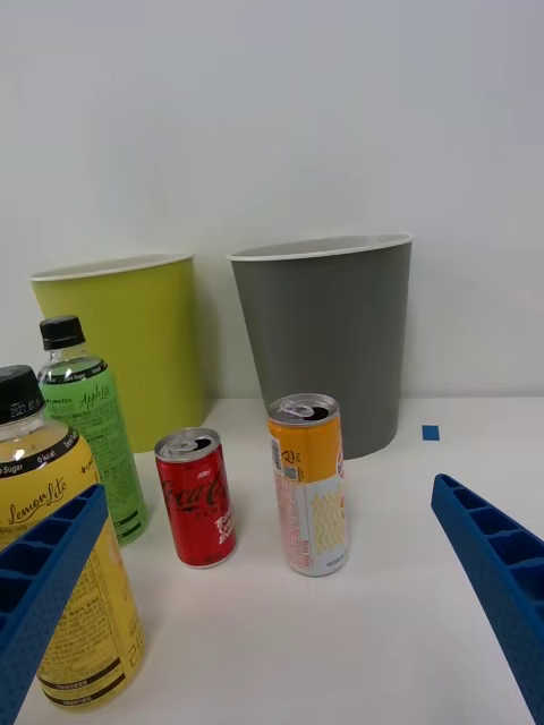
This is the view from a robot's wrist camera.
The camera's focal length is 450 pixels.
**nearer the camera? the orange-and-pink can @ 309,484 or the green bottle @ 93,429**
orange-and-pink can

**For this photo, is the yellow bottle @ 95,612 or the red can @ 198,495 closer to the camera?**
yellow bottle

**Any idea how wide the orange-and-pink can @ 309,484 is in inches? Leave out the unit.**
2.0

**Need depth of the gray bin @ 329,338 from the camera. Give it in inches. Leave out the unit.**
17.4

